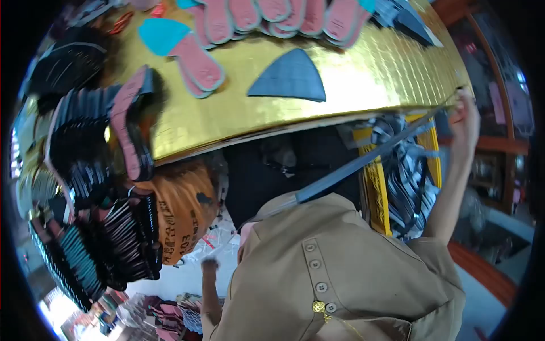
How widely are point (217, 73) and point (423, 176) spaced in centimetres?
73.4

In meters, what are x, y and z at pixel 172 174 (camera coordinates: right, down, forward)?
(-0.412, -0.006, 0.635)

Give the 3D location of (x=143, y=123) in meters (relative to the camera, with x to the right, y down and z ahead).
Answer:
(-0.267, -0.107, 0.276)

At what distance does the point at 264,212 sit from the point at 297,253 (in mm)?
211

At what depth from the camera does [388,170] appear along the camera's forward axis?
509 millimetres

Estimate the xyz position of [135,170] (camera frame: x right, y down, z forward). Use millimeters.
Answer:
(-285, -11, 280)

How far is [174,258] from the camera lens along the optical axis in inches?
21.96

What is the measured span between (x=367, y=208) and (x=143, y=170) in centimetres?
70.0

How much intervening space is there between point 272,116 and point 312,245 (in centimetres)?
21.4

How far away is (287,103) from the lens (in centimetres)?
28.4

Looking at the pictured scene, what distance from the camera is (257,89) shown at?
0.28 metres

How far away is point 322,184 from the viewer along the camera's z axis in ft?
1.07

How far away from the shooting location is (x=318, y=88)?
27.6cm

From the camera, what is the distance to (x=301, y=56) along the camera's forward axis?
262mm

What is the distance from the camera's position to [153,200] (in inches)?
18.40

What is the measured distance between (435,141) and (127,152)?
90.6 cm

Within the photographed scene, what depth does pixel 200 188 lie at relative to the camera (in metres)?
0.73
